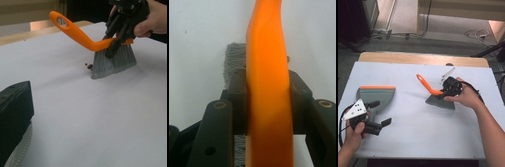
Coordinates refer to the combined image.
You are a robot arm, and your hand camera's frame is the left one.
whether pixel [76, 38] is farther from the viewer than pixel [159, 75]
No.
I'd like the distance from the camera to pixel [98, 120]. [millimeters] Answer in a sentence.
Pixel [98, 120] appears at a camera distance of 232 millimeters.
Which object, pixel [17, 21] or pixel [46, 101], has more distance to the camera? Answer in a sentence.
Of pixel [17, 21] and pixel [46, 101], the one with the larger depth is pixel [17, 21].
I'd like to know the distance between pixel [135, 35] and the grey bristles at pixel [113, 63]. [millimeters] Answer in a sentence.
A straight line from pixel [135, 35] to the grey bristles at pixel [113, 63] would be 74 millimeters long.
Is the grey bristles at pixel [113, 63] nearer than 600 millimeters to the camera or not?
Yes.
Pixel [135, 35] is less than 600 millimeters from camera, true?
Yes.
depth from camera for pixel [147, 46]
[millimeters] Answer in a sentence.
The distance from the camera to pixel [147, 46] is 502 millimeters.
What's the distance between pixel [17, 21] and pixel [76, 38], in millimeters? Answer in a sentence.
The Euclidean distance from pixel [17, 21] to pixel [76, 38] measures 1524 millimeters.
